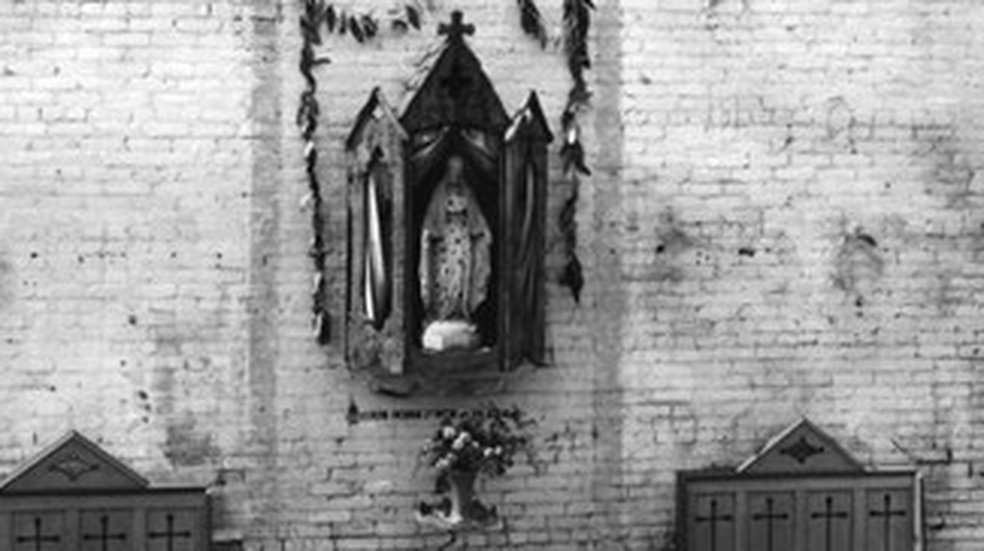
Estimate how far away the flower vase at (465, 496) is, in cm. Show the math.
Opposite edges: (465, 470), (468, 522)
Actual size ≈ 24.0 cm
Size in the image = sqrt((468 - 465)^2 + (522 - 470)^2) = 52 px
Focal length ≈ 1580 px
Distance from the camera = focal length * actual size / size in the image = 1580 * 24.0 / 52 = 729.2 cm
